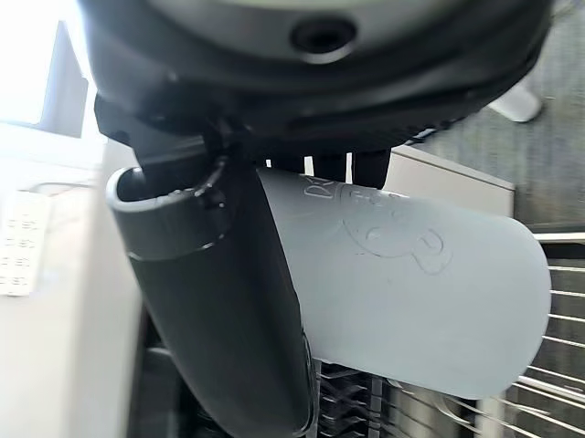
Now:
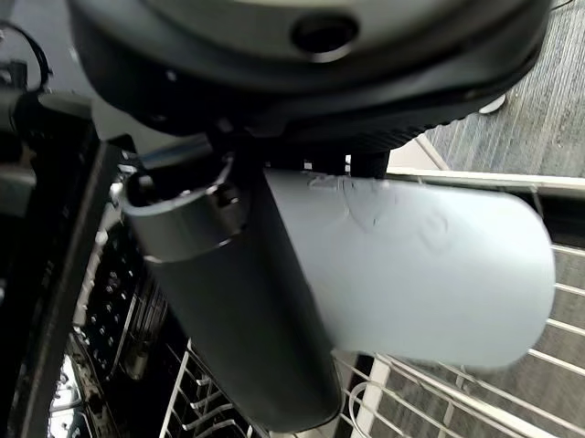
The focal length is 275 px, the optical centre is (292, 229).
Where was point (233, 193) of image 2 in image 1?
on the gripper
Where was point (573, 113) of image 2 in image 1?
out of view
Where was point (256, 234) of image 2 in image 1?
on the gripper
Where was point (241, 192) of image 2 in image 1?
on the gripper
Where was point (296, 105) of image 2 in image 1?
on the gripper
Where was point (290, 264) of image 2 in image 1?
on the gripper
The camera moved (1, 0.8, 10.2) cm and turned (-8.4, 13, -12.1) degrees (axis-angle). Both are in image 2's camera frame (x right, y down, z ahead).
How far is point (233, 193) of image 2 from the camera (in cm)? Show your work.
In image 1: it moves with the camera, so can't triangulate
Depth by eye ≈ 5.4 cm
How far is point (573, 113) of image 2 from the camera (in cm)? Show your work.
In image 1: out of view, so can't triangulate
Depth by eye ≈ 51.0 cm
